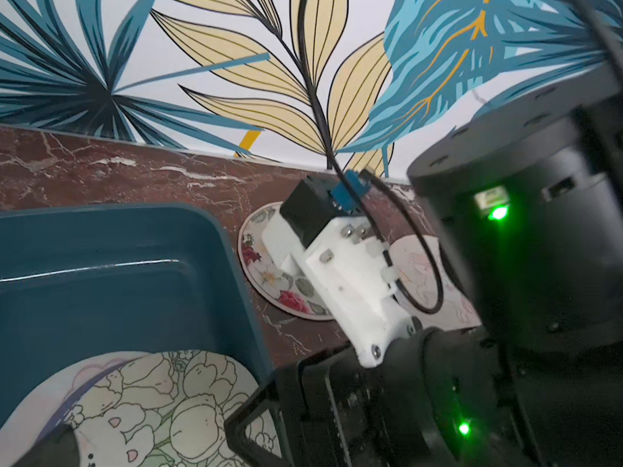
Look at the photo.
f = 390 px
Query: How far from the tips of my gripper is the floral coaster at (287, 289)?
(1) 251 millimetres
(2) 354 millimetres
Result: (2)
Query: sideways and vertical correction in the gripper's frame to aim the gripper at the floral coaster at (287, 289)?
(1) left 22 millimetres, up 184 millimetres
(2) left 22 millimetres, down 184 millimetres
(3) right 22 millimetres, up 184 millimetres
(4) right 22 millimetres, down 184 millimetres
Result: (4)
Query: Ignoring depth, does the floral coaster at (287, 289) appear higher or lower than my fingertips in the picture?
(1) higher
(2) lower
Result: (1)
